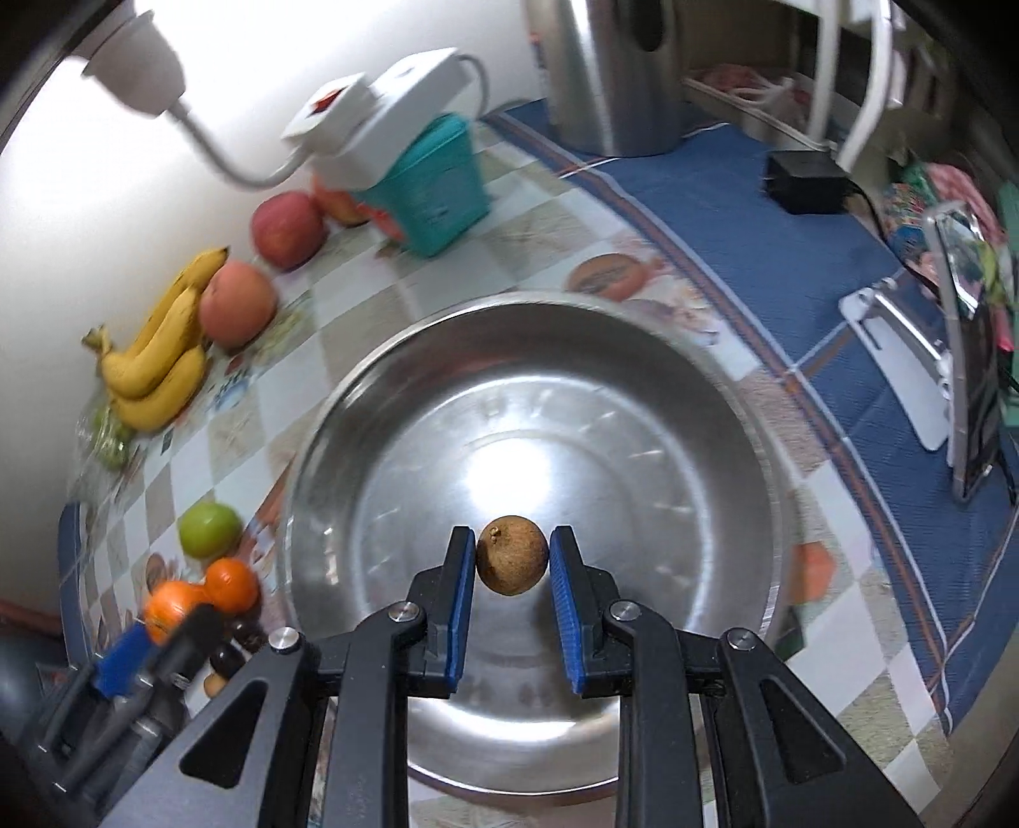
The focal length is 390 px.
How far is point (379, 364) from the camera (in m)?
0.19
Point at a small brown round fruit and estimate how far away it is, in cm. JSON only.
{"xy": [511, 544], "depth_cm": 12.2}
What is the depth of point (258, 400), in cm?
25.1
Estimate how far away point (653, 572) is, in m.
0.16
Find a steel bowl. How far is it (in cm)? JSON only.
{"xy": [553, 409], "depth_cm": 19.4}
